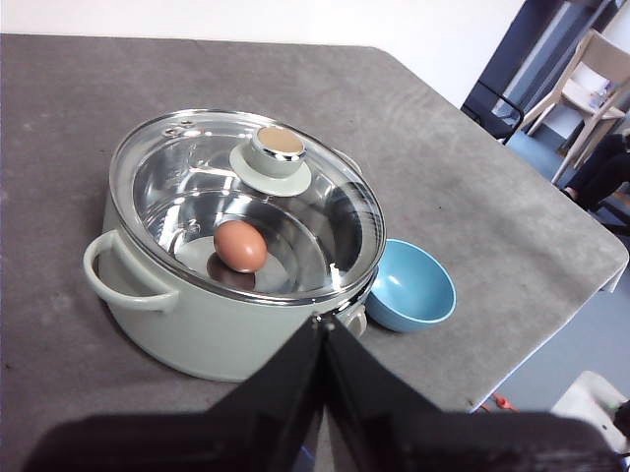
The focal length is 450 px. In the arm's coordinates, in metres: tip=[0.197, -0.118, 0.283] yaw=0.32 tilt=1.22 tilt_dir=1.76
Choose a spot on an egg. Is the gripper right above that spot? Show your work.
Egg: at (240, 246)
Spot straight below the gripper: below the image
Error right in the image ~ -0.016 m
Error up in the image ~ 0.222 m
Image right, in the arm's axes = (cos(yaw), sin(yaw)) = (cos(0.32), sin(0.32)) = (0.949, 0.315)
Image up, in the arm's axes = (-sin(yaw), cos(yaw)) = (-0.315, 0.949)
Move = error right * image right + error up * image up = -0.016 * (0.949, 0.315) + 0.222 * (-0.315, 0.949) = (-0.085, 0.206) m
New position = tip + move = (0.197, -0.118) + (-0.085, 0.206) = (0.112, 0.088) m
Distance to move = sqrt((-0.085)**2 + 0.206**2) = 0.223 m
Lined up (within 0.02 m)? 0.223 >= 0.02, so no
